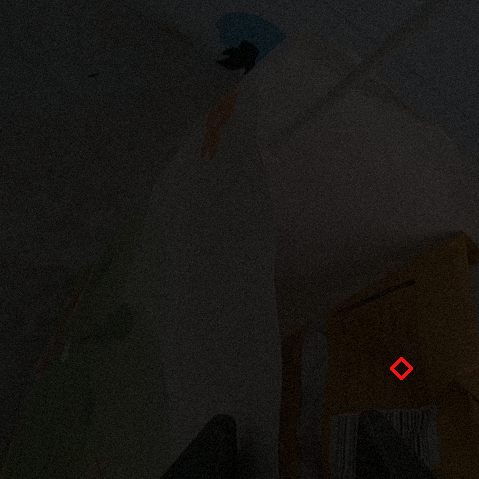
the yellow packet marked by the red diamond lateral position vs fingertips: Right by 44 millimeters
